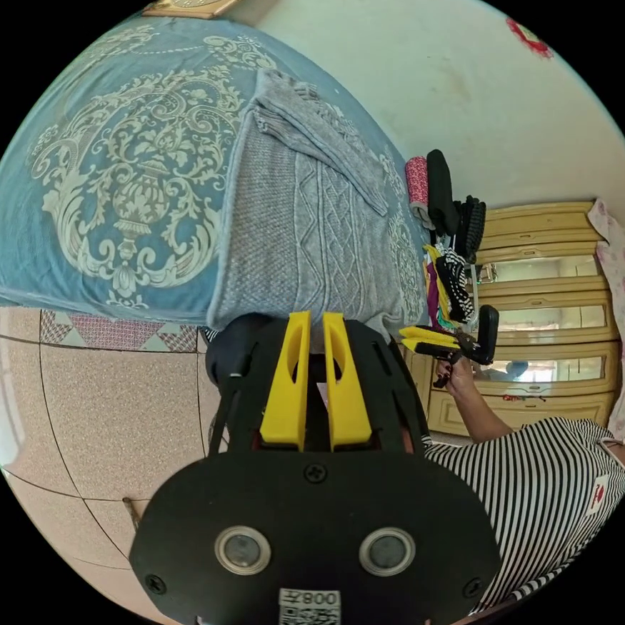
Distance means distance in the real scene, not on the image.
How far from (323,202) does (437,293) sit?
2.717ft

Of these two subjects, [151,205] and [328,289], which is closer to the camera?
[151,205]

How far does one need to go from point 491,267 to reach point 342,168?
1748mm

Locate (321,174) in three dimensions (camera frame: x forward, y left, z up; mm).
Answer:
(422, -21, 333)

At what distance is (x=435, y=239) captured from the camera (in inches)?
45.76

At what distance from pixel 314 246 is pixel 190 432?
93.1 centimetres

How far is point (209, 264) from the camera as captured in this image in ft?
0.804

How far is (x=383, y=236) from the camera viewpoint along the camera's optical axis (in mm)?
603

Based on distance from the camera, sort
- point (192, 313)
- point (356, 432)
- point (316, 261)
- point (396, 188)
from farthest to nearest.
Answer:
1. point (396, 188)
2. point (316, 261)
3. point (192, 313)
4. point (356, 432)

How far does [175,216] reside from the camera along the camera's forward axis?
0.702ft

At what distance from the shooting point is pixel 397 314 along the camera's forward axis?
1.979ft

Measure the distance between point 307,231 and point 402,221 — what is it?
0.646 metres

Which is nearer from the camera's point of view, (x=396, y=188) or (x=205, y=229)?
(x=205, y=229)

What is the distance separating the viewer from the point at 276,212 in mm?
325

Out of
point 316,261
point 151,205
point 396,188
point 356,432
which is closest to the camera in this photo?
point 356,432

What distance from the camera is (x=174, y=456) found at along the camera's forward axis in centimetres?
63.3

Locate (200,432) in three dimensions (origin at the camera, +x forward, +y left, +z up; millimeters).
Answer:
(742, 525, -549)

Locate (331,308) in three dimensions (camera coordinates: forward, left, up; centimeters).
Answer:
(41.3, -4.0, 0.9)

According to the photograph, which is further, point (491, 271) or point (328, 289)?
point (491, 271)

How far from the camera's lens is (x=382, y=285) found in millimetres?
562

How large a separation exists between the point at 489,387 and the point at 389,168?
1830mm

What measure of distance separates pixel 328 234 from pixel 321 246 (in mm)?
42

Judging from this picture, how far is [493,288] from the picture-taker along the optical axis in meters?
1.307
